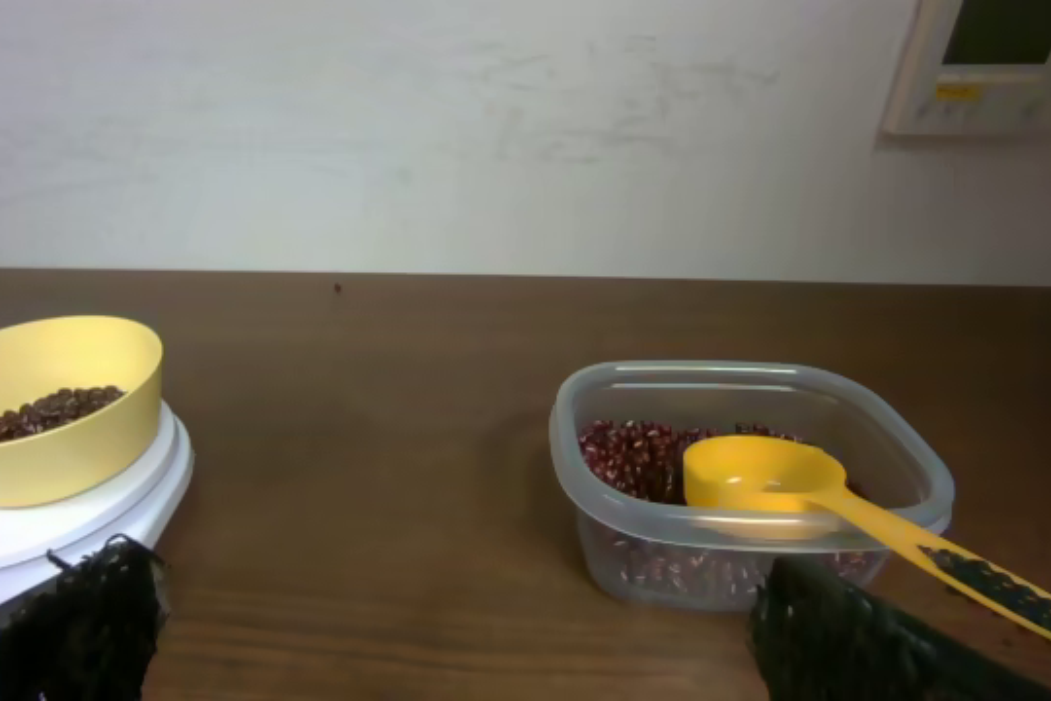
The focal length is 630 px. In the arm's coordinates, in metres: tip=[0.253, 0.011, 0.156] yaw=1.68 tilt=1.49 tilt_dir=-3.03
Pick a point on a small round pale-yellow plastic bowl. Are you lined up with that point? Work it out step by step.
Small round pale-yellow plastic bowl: at (16, 363)
Going straight down, the gripper lands: below the picture
Error right in the picture ~ -0.249 m
Error up in the picture ~ 0.231 m
Picture right, in the arm's axes = (cos(yaw), sin(yaw)) = (cos(1.68), sin(1.68)) = (-0.109, 0.994)
Picture up, in the arm's axes = (-sin(yaw), cos(yaw)) = (-0.994, -0.109)
Move = error right * picture right + error up * picture up = -0.249 * (-0.109, 0.994) + 0.231 * (-0.994, -0.109) = (-0.202, -0.273) m
Target = tip + move = (0.253, 0.011) + (-0.202, -0.273) = (0.051, -0.262) m
Length of the move = sqrt((-0.202)**2 + (-0.273)**2) = 0.340 m
Lined up (within 0.02 m)? 0.340 >= 0.02, so no
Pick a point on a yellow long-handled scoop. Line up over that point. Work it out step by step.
Yellow long-handled scoop: at (752, 474)
Going straight down, the gripper lands: below the picture
Error right in the picture ~ 0.124 m
Error up in the picture ~ 0.149 m
Picture right, in the arm's axes = (cos(yaw), sin(yaw)) = (cos(1.68), sin(1.68)) = (-0.109, 0.994)
Picture up, in the arm's axes = (-sin(yaw), cos(yaw)) = (-0.994, -0.109)
Move = error right * picture right + error up * picture up = 0.124 * (-0.109, 0.994) + 0.149 * (-0.994, -0.109) = (-0.162, 0.107) m
Target = tip + move = (0.253, 0.011) + (-0.162, 0.107) = (0.091, 0.118) m
Length of the move = sqrt((-0.162)**2 + 0.107**2) = 0.194 m
Lined up before the move (within 0.02 m)? 0.194 >= 0.02, so no
